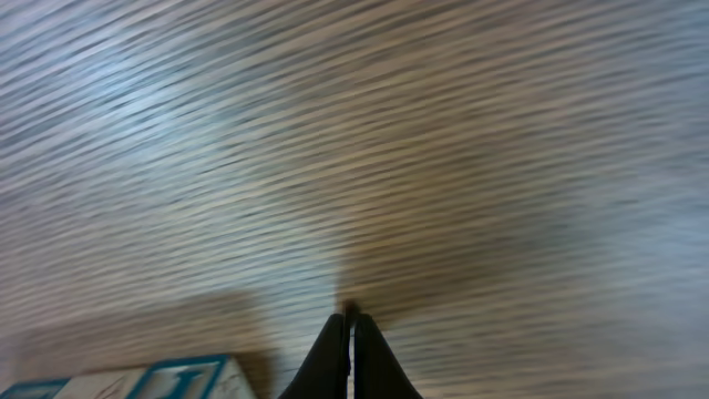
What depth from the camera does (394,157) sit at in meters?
0.08

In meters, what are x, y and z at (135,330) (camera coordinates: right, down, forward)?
(-0.066, 0.041, 0.110)

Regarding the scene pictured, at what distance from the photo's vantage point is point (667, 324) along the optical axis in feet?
0.29

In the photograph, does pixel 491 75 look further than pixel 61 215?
No

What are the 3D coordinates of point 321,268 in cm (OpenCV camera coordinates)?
(-0.8, 1.8, 9.3)

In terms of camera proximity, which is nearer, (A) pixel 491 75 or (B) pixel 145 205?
(A) pixel 491 75

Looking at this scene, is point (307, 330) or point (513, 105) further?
point (307, 330)

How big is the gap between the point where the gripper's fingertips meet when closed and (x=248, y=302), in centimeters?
2.9

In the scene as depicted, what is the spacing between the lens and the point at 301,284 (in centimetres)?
9.5

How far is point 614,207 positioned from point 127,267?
0.12m

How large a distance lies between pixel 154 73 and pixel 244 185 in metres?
0.03

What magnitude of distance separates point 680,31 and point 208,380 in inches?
5.27

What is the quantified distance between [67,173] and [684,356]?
0.16 meters

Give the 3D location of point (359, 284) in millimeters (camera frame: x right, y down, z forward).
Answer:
(2, 22, 93)

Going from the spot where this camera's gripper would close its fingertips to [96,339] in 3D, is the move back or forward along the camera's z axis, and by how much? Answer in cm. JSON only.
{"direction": "forward", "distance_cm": 1.8}

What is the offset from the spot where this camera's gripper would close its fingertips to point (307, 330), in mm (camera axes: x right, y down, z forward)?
(-12, 3, 7)

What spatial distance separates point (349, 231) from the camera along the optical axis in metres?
0.09

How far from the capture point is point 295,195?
85 millimetres

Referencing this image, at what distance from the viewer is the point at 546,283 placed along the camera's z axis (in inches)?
3.43

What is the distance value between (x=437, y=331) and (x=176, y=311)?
7.5 centimetres

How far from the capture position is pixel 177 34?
0.241 feet

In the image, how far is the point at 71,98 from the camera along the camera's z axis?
0.08 m

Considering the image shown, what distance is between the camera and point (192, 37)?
0.07m

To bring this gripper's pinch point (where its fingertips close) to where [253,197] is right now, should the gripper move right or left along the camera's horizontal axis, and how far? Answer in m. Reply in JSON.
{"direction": "left", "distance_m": 0.023}

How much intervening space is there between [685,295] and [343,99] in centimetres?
9.2
